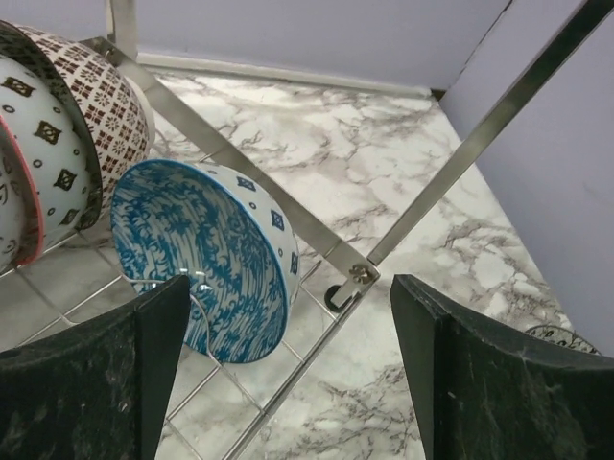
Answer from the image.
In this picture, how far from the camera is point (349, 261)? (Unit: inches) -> 10.4
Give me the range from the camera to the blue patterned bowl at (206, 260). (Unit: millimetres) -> 247
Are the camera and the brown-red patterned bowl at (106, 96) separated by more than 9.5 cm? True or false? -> True.
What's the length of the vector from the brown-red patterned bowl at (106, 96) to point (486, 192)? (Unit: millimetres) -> 432
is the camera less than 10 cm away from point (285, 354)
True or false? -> False.
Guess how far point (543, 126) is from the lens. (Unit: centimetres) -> 45.4
